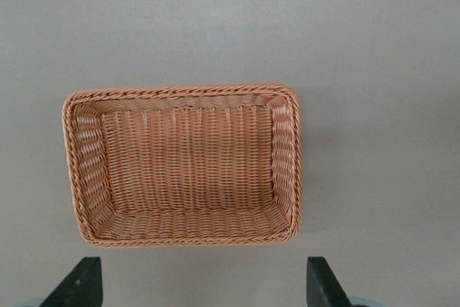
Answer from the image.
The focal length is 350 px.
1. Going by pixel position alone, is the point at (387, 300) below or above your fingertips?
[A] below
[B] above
[A] below
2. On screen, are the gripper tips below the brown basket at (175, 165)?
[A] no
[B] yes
[B] yes
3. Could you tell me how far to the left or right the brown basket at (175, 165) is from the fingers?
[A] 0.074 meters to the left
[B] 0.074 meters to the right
[A] 0.074 meters to the left
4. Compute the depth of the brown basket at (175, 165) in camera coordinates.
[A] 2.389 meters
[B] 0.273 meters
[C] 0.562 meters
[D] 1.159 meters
[C] 0.562 meters
